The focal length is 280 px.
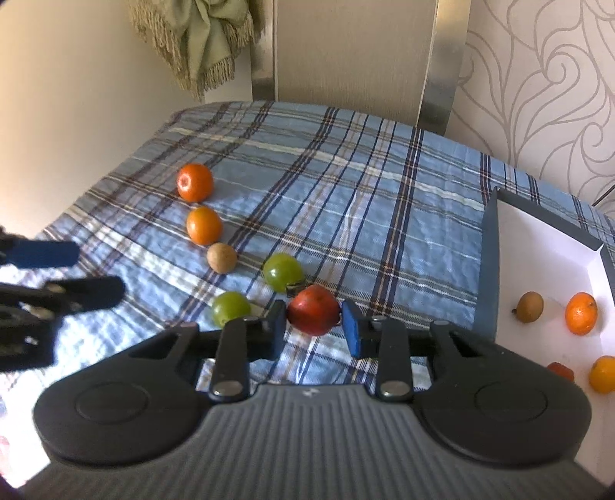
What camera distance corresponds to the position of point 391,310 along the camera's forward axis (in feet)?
0.636

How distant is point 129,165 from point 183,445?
0.396 m

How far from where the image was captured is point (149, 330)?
16.9 cm

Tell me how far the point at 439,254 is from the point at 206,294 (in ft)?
0.640

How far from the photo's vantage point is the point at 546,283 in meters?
0.204

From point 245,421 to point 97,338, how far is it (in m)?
0.183

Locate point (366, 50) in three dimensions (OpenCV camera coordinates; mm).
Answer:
(91, -312, 401)

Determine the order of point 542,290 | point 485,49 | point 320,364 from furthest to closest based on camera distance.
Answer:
1. point 485,49
2. point 542,290
3. point 320,364

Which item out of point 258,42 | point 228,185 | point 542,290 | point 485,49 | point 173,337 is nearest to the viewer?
point 173,337

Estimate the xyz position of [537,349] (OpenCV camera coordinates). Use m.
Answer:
(0.177, 0.088, 0.159)

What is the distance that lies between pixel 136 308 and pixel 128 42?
0.488 meters

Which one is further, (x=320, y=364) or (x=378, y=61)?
(x=378, y=61)

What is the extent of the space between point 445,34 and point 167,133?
1.545 ft

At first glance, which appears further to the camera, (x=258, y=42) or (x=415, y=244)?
(x=258, y=42)

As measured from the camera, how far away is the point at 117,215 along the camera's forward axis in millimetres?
256

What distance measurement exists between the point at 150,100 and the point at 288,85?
288 mm

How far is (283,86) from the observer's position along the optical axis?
0.505m

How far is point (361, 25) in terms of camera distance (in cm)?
37.3

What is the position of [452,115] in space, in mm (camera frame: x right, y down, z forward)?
(263, -227, 456)

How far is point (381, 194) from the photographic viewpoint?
290 mm

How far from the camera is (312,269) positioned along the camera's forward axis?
219 mm

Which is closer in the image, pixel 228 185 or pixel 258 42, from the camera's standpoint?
pixel 228 185

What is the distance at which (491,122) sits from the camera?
425 mm
